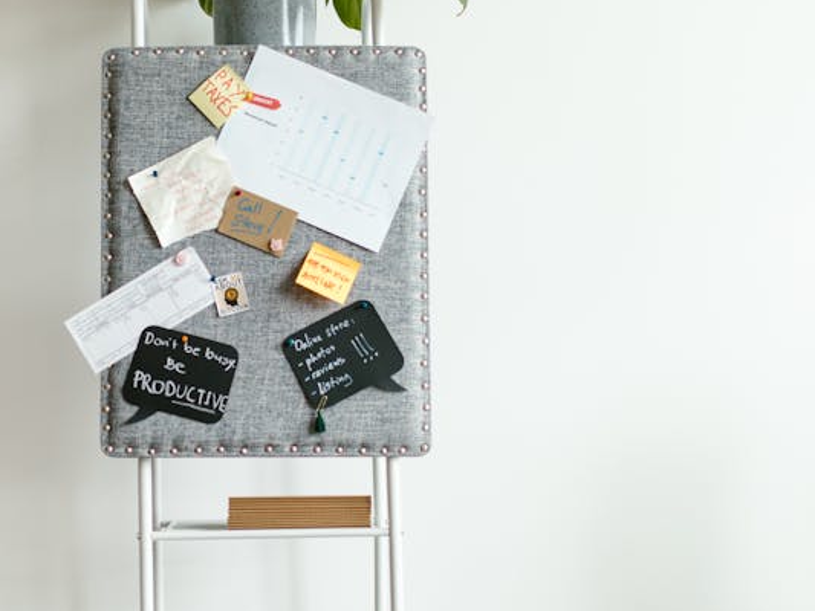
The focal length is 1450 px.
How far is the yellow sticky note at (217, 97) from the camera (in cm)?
192.0
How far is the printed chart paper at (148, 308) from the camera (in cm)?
190.6
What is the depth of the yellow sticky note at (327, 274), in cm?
190.6
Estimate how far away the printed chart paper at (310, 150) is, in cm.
192.7
